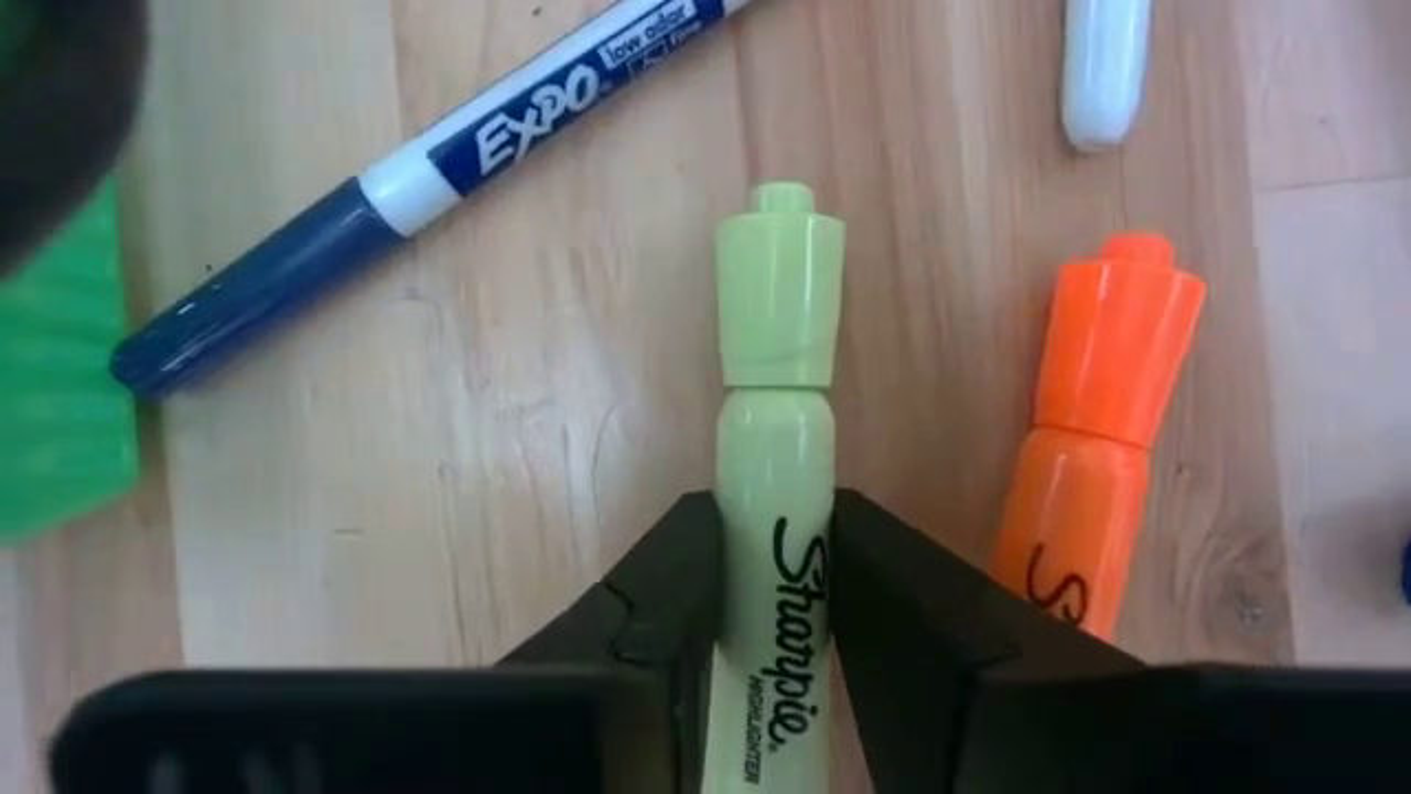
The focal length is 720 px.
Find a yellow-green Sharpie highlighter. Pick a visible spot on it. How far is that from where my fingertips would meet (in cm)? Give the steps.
Where the fingertips would meet: pixel (776, 529), depth ≈ 11.0 cm
Yellow-green Sharpie highlighter: pixel (781, 241), depth ≈ 9.2 cm
Ahead = object depth - fingertip depth = 9.2 - 11.0 = -1.8 cm
Right of the fingertips ≈ -0.1 cm
Down from the fingertips ≈ -4.0 cm
Straight-line distance = sqrt(ahead^2 + right^2 + down^2) = sqrt((-1.8)^2 + (-0.1)^2 + (-4.0)^2) = 4.4 cm
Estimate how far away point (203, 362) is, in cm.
10.8
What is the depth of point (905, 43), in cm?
10.9
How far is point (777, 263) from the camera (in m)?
0.093
